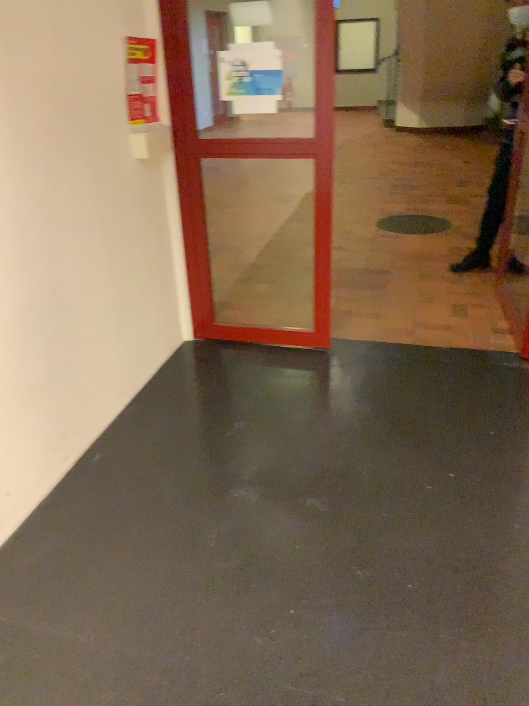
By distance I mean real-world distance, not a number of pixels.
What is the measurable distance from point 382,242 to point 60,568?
3799 mm

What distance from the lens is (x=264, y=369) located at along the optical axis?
306 cm

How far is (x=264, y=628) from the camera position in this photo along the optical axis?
1676 mm

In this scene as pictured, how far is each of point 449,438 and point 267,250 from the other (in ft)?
9.27

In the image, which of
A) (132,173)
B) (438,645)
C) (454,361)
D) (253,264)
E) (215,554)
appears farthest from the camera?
(253,264)

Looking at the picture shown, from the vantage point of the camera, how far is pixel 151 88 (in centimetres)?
263

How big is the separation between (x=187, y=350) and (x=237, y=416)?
76 cm

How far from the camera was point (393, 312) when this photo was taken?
143 inches

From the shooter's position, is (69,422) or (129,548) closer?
(129,548)

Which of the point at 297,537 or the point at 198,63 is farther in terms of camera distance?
the point at 198,63

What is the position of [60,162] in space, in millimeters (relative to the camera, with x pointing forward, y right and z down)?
(2146, -742, -667)

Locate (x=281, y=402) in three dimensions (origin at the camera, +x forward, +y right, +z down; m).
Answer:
(2.77, 0.08, 0.27)

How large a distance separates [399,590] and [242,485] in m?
0.71

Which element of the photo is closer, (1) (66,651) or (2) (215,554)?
(1) (66,651)

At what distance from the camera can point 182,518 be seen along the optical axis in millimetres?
2088

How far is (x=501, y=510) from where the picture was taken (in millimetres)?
2076

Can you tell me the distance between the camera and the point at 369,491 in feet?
7.17

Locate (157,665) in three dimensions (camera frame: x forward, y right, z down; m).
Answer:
(1.58, -0.29, 0.86)

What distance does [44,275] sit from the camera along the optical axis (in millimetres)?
2111

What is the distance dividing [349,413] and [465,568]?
0.93m

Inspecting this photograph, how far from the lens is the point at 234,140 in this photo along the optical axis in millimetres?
2775

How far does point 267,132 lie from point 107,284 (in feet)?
3.40

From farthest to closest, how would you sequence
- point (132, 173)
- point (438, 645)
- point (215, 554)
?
point (132, 173)
point (215, 554)
point (438, 645)
